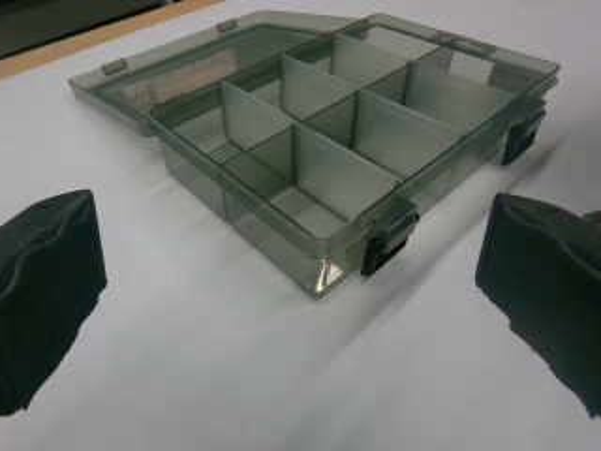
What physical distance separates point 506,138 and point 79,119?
0.931ft

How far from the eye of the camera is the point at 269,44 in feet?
1.18

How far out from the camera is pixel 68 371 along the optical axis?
0.15 m

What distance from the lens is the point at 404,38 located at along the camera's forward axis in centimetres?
29.3

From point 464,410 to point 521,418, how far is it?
1.9cm

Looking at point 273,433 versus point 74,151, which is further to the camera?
point 74,151

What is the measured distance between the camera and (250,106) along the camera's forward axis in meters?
0.23

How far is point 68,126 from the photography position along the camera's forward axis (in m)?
0.28

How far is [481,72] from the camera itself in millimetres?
270

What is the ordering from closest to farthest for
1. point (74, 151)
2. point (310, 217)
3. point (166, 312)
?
point (166, 312), point (310, 217), point (74, 151)

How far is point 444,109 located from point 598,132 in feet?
0.35

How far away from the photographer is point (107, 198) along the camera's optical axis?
22.6cm

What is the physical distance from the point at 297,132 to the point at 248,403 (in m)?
0.12

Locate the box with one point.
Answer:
[278,247]

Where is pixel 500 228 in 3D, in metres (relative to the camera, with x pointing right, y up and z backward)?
(0.040, -0.001, -0.086)

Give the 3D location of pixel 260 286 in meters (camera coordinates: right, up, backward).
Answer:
(-0.019, -0.028, -0.185)

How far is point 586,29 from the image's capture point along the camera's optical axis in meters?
0.40

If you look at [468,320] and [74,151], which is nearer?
[468,320]
